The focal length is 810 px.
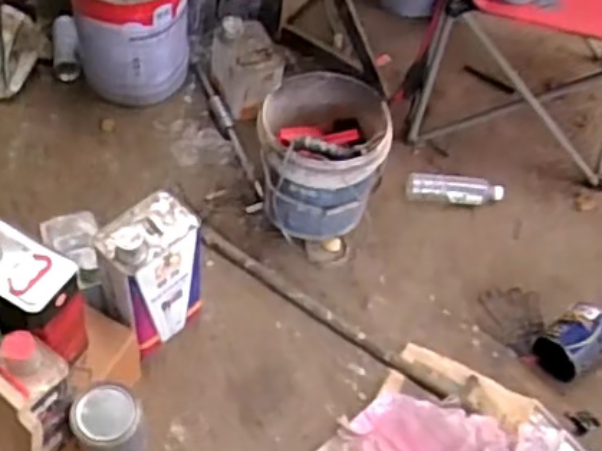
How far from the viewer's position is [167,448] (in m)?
1.436

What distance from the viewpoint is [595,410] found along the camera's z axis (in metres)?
1.530

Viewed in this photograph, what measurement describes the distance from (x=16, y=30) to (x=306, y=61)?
26.14 inches

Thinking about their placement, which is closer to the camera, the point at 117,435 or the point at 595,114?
the point at 117,435

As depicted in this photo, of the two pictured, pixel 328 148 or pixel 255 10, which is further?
pixel 255 10

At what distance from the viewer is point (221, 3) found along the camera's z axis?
6.214 ft

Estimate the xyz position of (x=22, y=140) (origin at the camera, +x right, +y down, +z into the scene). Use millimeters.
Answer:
(-600, -184, 1721)

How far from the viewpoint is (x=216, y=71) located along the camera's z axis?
1799mm

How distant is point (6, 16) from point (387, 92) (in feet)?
2.870

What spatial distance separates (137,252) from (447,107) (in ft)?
2.955

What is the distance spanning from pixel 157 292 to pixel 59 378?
0.264m

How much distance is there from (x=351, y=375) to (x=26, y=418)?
0.750m

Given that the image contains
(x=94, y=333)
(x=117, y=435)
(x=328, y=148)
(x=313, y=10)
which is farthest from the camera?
(x=313, y=10)

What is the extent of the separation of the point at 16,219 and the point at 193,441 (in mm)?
574

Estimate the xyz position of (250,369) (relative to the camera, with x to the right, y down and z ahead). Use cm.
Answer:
(-9.5, 27.3, 152.1)

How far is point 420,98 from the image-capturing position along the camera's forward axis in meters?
1.718

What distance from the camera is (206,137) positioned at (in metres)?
1.736

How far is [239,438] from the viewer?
4.797 feet

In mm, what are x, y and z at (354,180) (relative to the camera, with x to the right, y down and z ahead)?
(96, -82, 1462)

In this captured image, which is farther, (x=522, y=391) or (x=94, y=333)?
(x=522, y=391)

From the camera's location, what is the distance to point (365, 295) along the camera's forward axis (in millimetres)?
1626

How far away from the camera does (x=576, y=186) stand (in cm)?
180.3

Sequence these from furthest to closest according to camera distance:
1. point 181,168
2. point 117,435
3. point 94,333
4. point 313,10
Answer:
point 313,10
point 181,168
point 94,333
point 117,435
